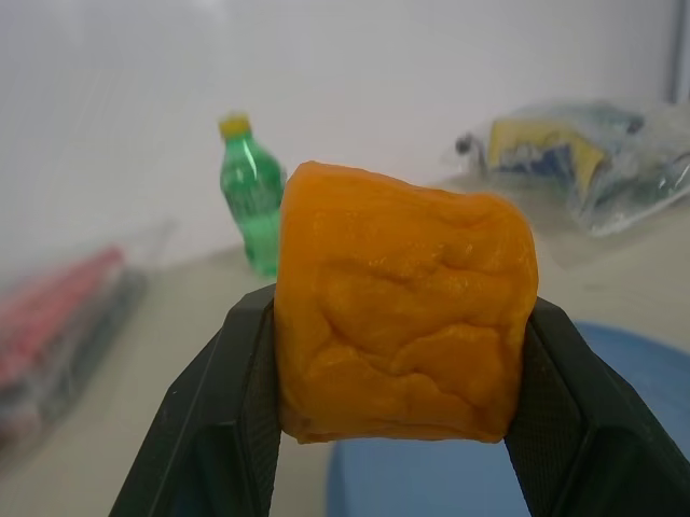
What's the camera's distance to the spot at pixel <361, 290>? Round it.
It's roughly 7 centimetres from the lens.
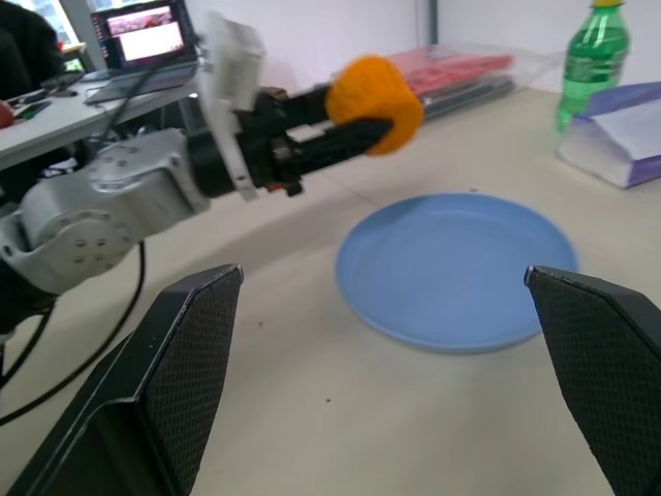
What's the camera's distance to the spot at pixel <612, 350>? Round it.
It's roughly 7 centimetres from the lens.
